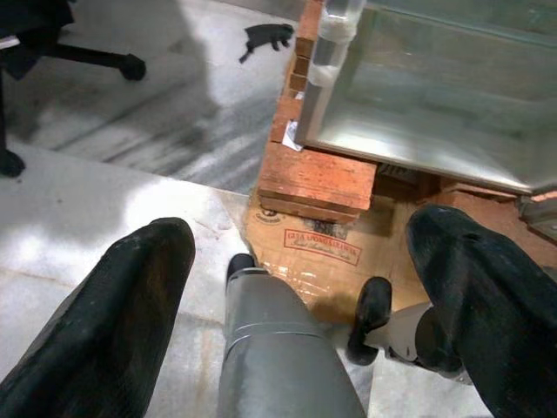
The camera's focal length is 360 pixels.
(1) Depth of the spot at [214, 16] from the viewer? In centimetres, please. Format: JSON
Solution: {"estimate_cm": 87.5}
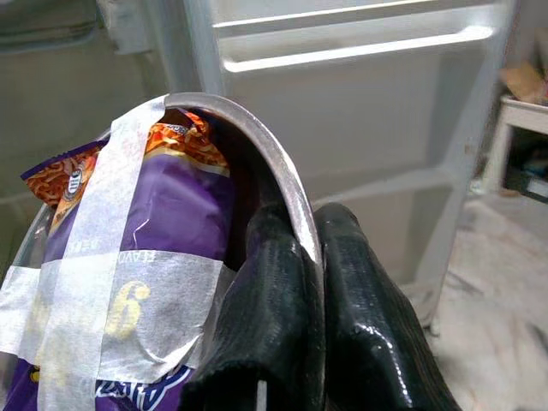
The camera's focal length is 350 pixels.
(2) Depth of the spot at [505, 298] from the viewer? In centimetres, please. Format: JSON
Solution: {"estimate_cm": 104.0}
